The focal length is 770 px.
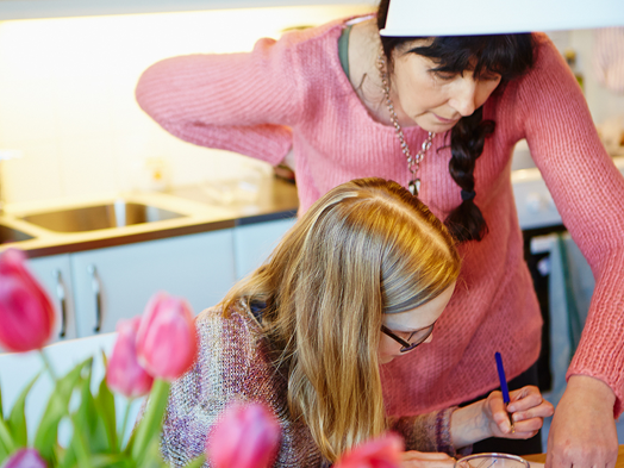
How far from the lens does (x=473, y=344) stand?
1.30m

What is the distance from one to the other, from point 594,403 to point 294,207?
127cm

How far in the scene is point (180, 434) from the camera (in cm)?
97

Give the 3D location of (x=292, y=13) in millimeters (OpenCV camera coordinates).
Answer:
(-66, -733, 2575)

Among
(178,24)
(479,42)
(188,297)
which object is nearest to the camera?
(479,42)

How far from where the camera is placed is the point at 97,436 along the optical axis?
51 cm

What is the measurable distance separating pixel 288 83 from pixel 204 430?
0.51 meters

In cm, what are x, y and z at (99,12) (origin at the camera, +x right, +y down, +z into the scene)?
(-46, -48, 168)

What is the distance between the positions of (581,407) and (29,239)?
5.07 ft

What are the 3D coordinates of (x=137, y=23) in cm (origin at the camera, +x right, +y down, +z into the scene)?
(-54, -65, 236)

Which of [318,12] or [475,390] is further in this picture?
[318,12]

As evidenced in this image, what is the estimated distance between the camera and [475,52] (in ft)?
3.13

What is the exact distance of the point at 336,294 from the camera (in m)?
0.97

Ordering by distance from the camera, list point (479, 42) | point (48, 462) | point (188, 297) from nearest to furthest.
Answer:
point (48, 462) → point (479, 42) → point (188, 297)

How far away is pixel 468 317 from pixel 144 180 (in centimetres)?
146

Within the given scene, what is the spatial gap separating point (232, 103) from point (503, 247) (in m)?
0.51

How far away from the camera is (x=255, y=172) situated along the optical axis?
263 cm

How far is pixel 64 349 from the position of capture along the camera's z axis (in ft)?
3.67

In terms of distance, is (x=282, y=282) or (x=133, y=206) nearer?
(x=282, y=282)

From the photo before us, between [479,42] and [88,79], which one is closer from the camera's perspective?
[479,42]

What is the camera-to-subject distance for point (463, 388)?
4.28 ft

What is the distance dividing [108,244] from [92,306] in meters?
0.17

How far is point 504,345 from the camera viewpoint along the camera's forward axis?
131 centimetres
